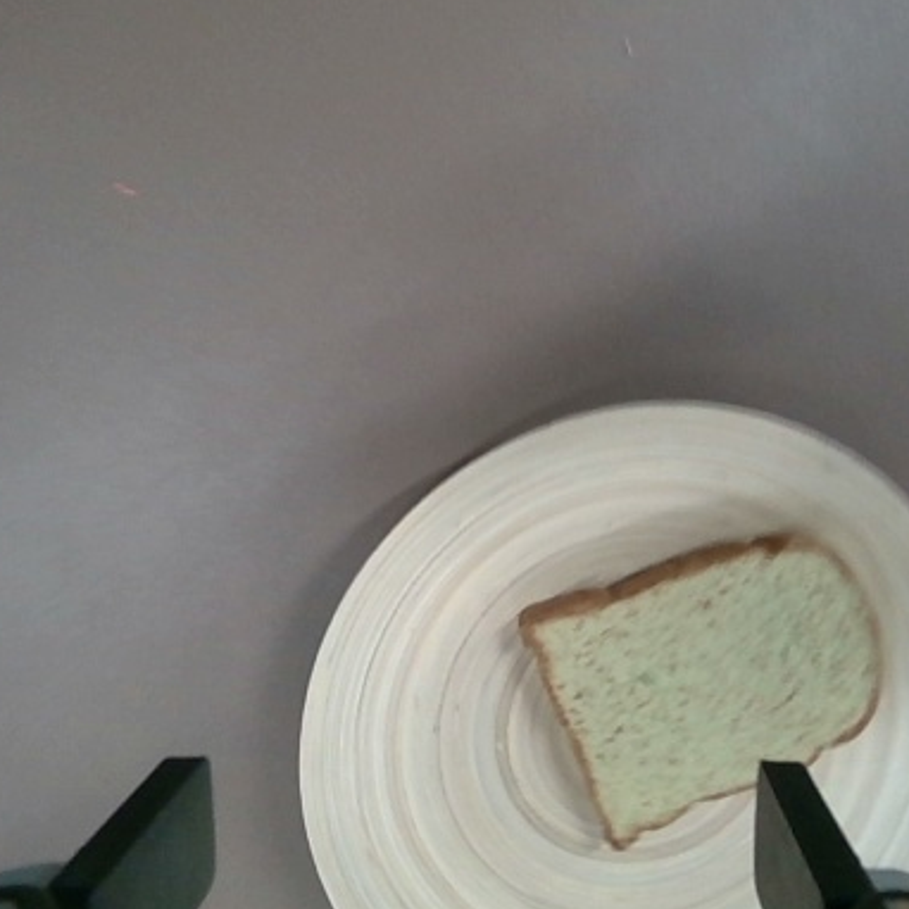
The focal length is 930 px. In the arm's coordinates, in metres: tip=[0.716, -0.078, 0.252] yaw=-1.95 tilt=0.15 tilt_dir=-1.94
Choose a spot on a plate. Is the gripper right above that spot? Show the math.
Plate: pixel (469, 872)
Spot straight below the gripper: (438, 569)
Offset right in the picture ≈ 0.010 m
Offset up in the picture ≈ -0.144 m
Picture right, in the arm's axes = (cos(yaw), sin(yaw)) = (cos(-1.95), sin(-1.95)) = (-0.370, -0.929)
Picture up, in the arm's axes = (-sin(yaw), cos(yaw)) = (0.929, -0.370)
Move = offset right * picture right + offset up * picture up = 0.010 * (-0.370, -0.929) + (-0.144) * (0.929, -0.370) = (-0.137, 0.044) m
Target = tip + move = (0.716, -0.078) + (-0.137, 0.044) = (0.579, -0.034) m
Length of the move = sqrt((-0.137)^2 + 0.044^2) = 0.144 m
Lined up (within 0.02 m)? 0.144 >= 0.02, so no
